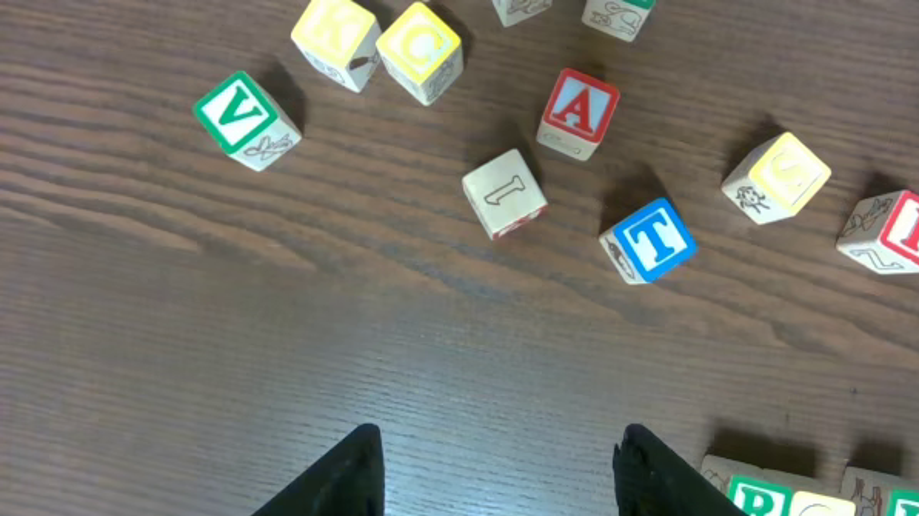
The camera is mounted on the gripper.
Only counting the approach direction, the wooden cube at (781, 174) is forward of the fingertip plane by 16.0 centimeters.
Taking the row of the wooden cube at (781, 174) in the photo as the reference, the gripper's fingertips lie below it.
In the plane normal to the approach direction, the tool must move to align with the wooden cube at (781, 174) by 13.3 centimeters to the right and 1.3 centimeters up.
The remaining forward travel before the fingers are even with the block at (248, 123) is 16.5 centimeters.
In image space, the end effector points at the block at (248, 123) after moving up.
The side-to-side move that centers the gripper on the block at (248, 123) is 11.4 centimeters to the left.
